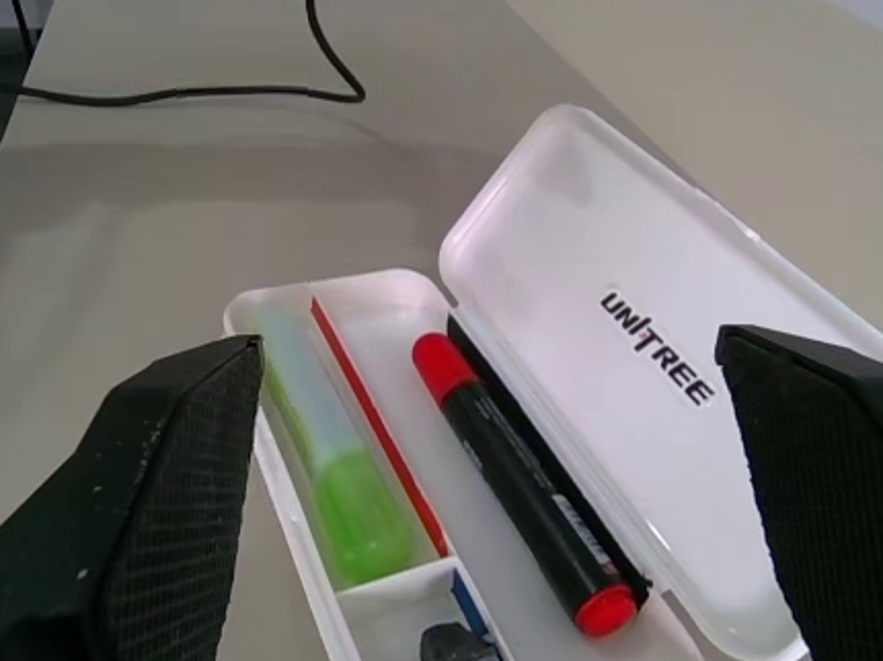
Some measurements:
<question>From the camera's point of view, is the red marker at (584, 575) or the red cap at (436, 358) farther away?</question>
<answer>The red cap.</answer>
